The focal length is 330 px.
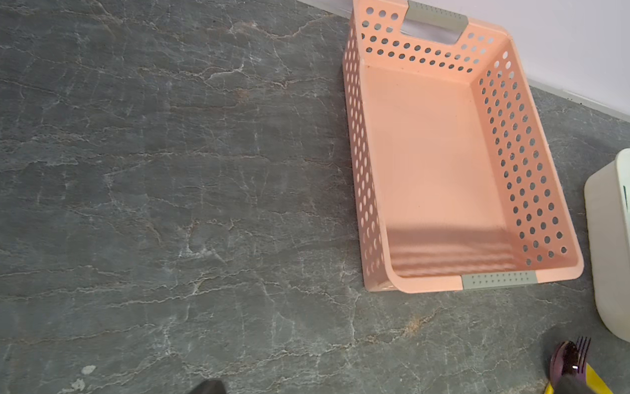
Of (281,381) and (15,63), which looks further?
(15,63)

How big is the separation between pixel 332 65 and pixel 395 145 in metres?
0.12

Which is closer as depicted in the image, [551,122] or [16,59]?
[16,59]

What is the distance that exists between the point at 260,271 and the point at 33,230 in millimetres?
166

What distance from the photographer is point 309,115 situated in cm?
38.5

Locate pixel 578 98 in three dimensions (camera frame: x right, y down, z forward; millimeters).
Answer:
(457, -161, 510)

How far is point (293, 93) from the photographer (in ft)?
1.29

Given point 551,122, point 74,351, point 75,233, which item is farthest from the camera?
point 551,122

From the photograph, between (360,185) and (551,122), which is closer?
(360,185)

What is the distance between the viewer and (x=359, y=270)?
0.33 meters

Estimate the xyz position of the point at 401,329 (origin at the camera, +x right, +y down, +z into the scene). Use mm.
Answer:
(85, 120, 311)

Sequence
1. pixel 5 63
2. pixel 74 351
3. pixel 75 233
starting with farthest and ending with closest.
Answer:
pixel 5 63 > pixel 75 233 > pixel 74 351

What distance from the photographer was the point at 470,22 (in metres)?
0.38

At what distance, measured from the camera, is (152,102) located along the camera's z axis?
14.10 inches

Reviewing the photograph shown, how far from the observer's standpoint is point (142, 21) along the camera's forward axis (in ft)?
1.28

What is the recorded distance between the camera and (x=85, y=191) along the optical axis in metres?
0.32

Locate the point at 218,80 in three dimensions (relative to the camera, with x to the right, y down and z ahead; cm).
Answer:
(-9.5, -11.2, 38.1)

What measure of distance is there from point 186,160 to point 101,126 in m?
0.07

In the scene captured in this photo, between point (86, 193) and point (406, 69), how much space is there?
0.35 meters

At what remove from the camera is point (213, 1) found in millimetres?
421

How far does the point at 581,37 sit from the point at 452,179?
31.6 centimetres

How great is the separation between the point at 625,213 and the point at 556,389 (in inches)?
15.97

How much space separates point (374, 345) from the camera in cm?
30.2
